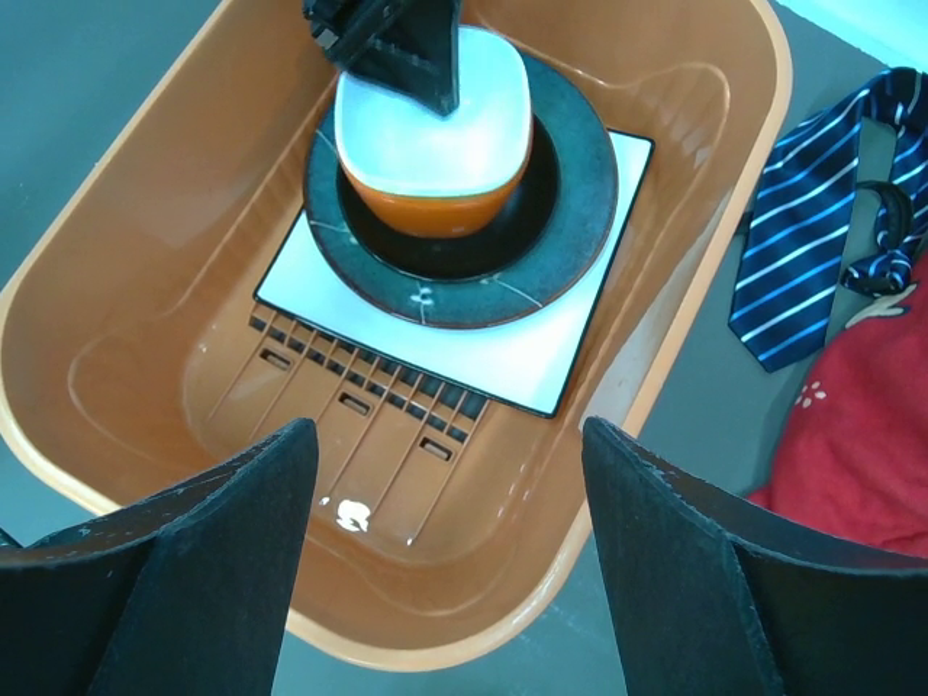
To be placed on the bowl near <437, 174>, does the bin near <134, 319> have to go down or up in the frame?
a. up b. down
a

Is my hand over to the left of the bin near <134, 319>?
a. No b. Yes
a

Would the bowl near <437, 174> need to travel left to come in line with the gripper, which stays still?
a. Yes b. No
b

